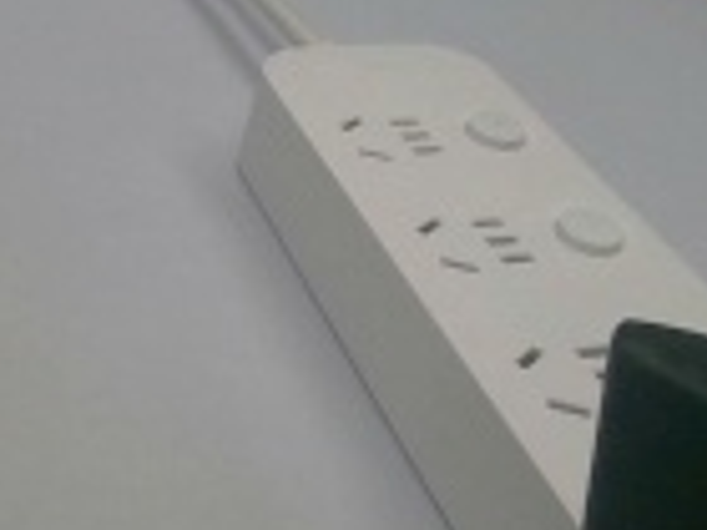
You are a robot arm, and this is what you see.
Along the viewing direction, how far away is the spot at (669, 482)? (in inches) 3.7 in
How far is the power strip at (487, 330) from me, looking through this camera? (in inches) 8.9 in
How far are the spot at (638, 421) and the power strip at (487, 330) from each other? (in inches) 5.0 in
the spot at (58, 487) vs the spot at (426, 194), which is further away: The spot at (426, 194)
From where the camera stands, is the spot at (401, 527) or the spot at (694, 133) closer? The spot at (401, 527)
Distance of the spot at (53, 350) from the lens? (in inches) 9.1 in
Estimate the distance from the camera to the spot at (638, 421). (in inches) 3.8 in
